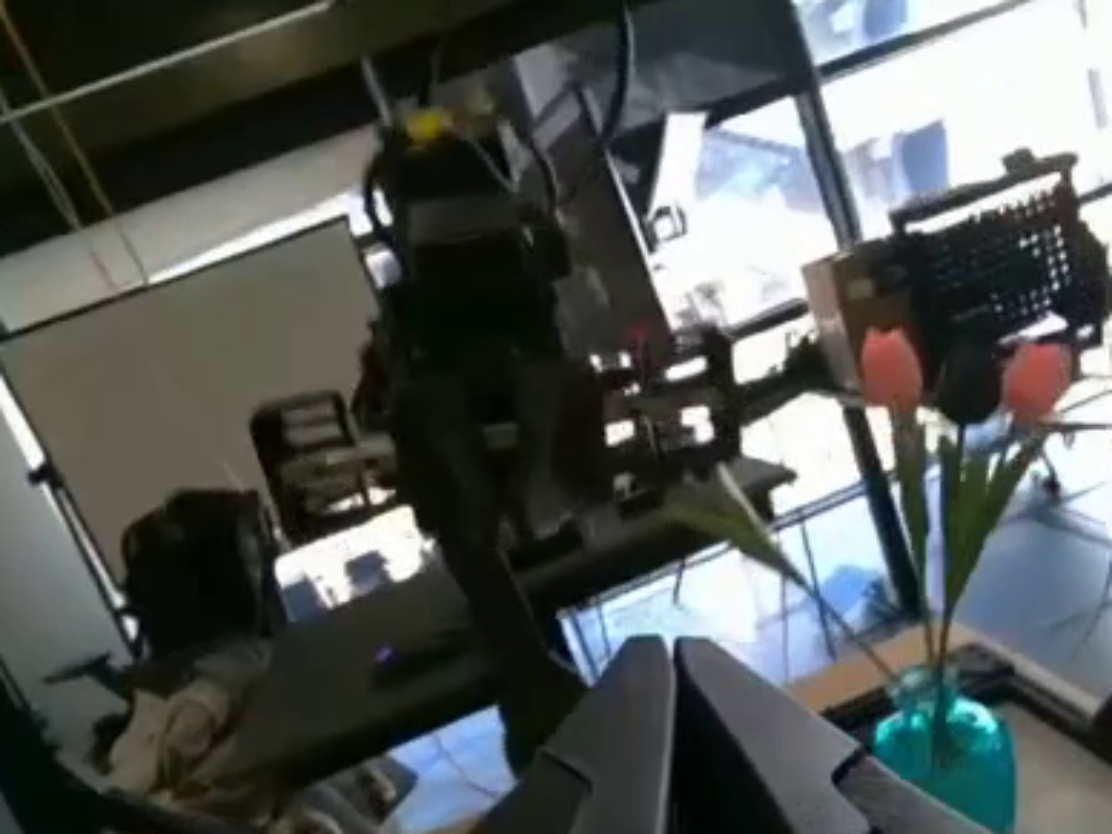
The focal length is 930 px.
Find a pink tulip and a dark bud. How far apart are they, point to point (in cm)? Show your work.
Pink tulip: at (887, 356), depth ≈ 56.0 cm
Dark bud: at (970, 371), depth ≈ 53.5 cm
Offset across the image ≈ 4.2 cm
Depth offset = 56.0 - 53.5 = 2.5 cm
Distance = sqrt(offset across the image^2 + depth offset^2) = sqrt(4.2^2 + 2.5^2) = 4.9 cm
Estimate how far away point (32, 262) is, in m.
3.22
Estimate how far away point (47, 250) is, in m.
3.22
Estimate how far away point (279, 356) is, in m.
3.00
